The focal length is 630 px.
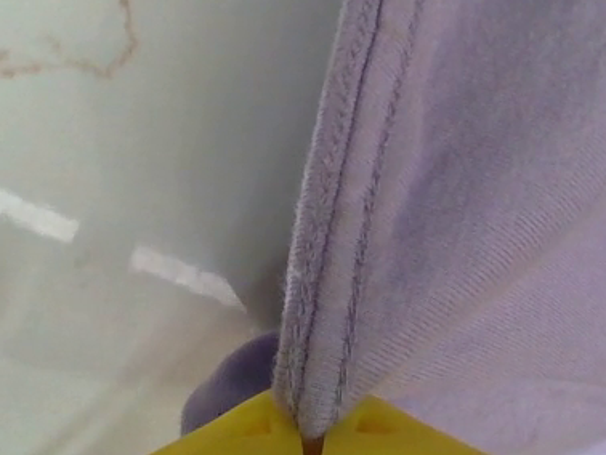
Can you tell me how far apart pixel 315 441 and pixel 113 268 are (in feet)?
0.386

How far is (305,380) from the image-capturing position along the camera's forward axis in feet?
0.295

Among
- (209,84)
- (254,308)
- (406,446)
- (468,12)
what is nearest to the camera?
(406,446)

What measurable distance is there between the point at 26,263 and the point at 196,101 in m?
0.066

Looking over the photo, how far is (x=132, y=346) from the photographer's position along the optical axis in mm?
192

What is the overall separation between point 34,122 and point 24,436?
3.94 inches

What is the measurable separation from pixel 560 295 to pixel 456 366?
38mm

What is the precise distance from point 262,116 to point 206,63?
2.1 cm

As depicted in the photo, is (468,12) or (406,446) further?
(468,12)

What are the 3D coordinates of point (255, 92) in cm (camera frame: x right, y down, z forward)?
(-1.3, -3.7, 16.9)

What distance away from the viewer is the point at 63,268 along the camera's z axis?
7.02 inches

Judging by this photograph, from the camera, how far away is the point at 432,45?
14.5cm

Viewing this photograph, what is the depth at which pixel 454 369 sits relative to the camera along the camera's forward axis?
18.6 cm

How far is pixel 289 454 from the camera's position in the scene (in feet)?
0.244

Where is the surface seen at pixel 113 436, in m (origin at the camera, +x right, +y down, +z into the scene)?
(-0.061, 0.066, 0.204)

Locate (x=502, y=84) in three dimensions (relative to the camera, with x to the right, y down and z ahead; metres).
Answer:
(0.049, -0.036, 0.154)

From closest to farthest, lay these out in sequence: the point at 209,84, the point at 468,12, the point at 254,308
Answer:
the point at 468,12
the point at 209,84
the point at 254,308

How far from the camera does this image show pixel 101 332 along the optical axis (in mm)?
188

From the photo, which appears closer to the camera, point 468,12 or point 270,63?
point 468,12

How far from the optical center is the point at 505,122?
157 mm

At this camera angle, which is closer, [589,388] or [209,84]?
[209,84]

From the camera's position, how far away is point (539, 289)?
0.602 ft
